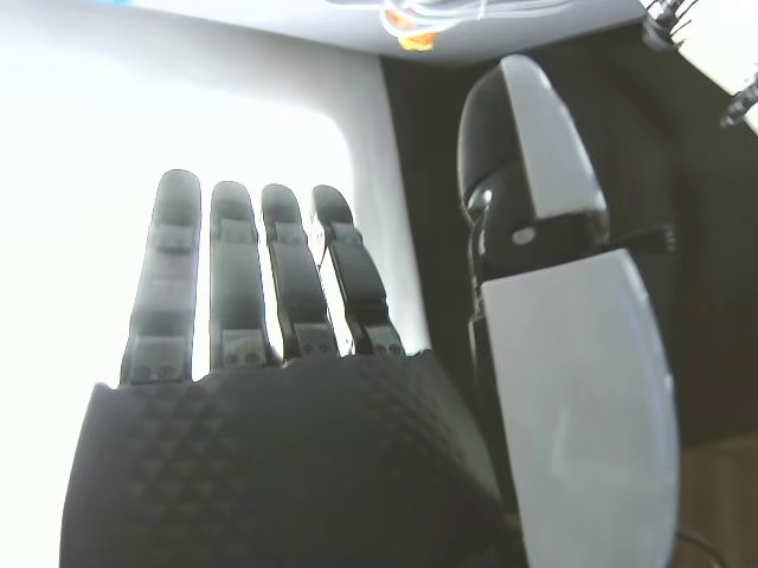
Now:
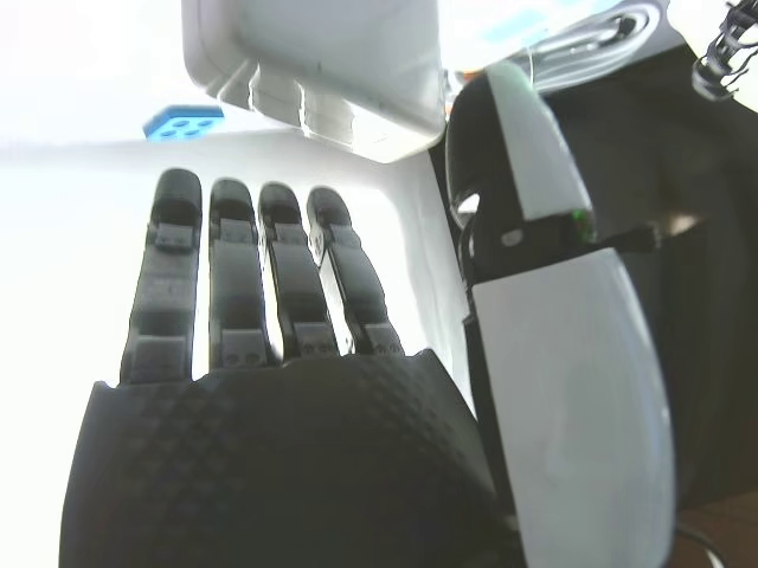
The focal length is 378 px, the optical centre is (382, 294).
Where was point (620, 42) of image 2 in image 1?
out of view
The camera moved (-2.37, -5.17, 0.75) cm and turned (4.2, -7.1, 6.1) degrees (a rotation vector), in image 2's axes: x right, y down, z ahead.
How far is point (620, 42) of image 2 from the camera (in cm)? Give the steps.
Match in image 1: out of view, so can't triangulate
Estimated depth ≈ 30.3 cm
